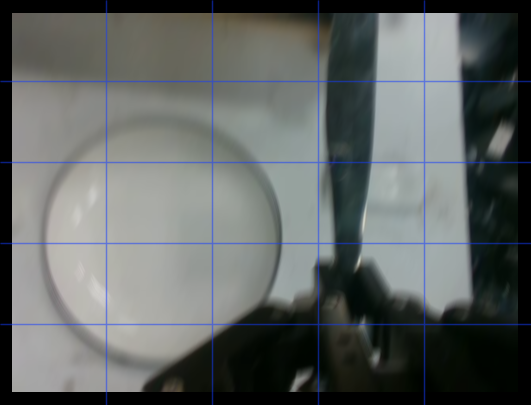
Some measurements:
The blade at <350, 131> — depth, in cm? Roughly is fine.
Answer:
16 cm
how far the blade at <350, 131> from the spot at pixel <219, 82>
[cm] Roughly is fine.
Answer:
25 cm
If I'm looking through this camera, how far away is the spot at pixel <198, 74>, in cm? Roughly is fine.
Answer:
39 cm
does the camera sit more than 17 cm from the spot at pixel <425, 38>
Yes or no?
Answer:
yes
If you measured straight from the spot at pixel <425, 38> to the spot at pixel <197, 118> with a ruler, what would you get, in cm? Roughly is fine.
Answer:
20 cm
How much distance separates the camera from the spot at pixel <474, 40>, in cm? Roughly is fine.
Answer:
73 cm
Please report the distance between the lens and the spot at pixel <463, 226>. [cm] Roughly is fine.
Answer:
38 cm
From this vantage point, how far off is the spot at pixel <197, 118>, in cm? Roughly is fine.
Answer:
39 cm
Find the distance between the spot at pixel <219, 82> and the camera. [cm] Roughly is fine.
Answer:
39 cm
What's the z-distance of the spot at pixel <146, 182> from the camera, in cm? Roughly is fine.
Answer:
38 cm
